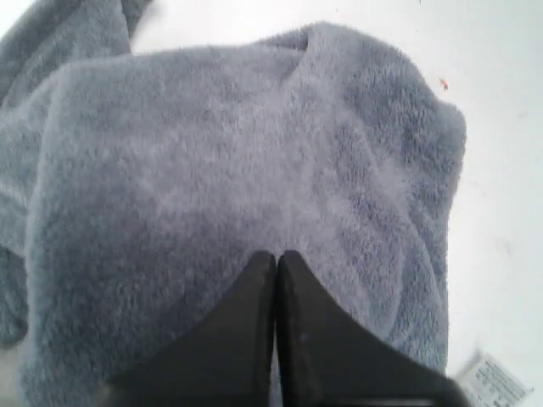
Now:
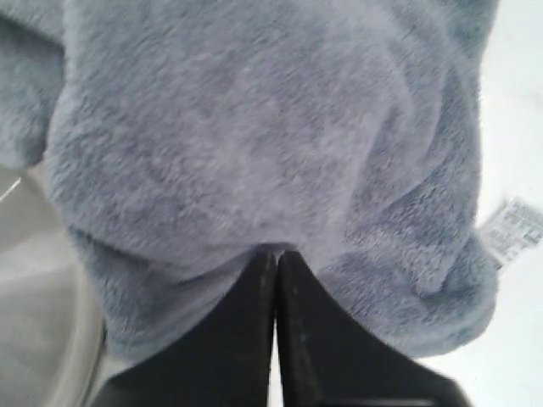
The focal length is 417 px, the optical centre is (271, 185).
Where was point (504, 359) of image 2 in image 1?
out of view
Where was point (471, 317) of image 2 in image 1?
out of view
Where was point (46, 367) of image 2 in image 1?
out of view
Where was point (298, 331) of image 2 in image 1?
on the gripper
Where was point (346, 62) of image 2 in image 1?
hidden
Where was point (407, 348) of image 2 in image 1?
out of view
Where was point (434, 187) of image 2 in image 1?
hidden
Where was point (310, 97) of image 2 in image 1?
hidden
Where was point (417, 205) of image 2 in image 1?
hidden
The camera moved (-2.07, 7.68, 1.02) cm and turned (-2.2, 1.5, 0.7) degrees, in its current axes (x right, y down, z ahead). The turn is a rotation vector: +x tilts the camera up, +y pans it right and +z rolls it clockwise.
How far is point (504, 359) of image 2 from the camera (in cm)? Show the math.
Match in image 1: out of view, so can't triangulate
Estimated depth ≈ 24.3 cm
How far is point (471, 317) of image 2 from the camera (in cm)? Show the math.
Match in image 1: out of view, so can't triangulate
Estimated depth ≈ 21.8 cm
